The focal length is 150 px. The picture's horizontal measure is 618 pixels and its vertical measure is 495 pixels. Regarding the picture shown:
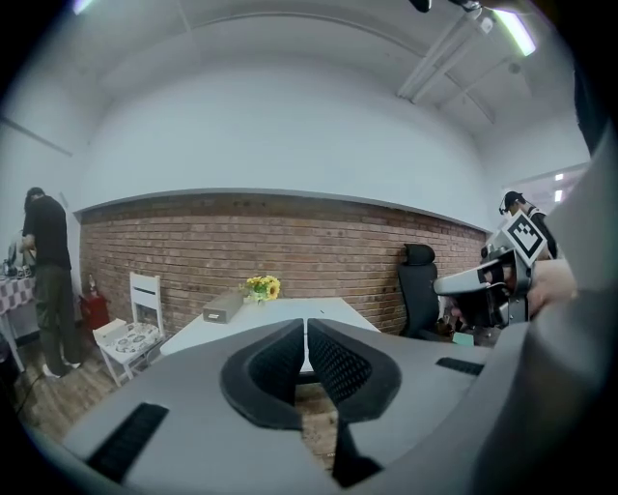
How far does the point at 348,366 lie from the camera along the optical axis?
0.06m

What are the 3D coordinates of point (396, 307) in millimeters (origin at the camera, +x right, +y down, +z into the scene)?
(752, 503, 1050)

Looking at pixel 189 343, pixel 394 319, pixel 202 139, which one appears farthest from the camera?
pixel 394 319

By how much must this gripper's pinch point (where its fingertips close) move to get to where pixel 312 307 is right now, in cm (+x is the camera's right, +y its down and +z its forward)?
(2.7, 29.1, 68.5)

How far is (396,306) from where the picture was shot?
3.446 feet

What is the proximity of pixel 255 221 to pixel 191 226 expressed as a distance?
1.506 feet

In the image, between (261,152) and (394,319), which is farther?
(394,319)

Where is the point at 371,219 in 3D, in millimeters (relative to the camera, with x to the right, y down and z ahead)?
(487, -208, 1024)

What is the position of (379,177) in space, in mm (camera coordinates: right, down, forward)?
(503, -486, 887)

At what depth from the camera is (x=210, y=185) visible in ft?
2.40

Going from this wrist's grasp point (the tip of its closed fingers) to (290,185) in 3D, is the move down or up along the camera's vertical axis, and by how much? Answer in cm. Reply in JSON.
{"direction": "up", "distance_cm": 41.6}

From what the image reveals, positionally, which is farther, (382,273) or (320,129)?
(382,273)

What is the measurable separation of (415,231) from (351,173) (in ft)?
2.54

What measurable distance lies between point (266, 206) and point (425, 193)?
1242mm

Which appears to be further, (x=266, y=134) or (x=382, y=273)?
(x=382, y=273)

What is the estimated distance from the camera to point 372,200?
0.90m

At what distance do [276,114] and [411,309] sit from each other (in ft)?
5.37

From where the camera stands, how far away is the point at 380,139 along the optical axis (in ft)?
2.94

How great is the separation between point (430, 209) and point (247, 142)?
1439 millimetres

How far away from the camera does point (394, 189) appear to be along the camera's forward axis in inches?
35.63

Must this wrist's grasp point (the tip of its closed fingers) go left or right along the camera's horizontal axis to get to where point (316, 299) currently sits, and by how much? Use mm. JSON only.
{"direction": "right", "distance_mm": 59}

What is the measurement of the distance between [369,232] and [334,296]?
20.75 inches

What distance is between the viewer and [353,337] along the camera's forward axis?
7.2 centimetres

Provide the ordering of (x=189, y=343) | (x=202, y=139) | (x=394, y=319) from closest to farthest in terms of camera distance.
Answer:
(x=189, y=343)
(x=202, y=139)
(x=394, y=319)

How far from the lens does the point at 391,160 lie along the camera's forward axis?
0.91 m

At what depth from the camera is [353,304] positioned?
99.4 cm

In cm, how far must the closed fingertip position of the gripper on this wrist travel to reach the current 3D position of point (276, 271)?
84.1
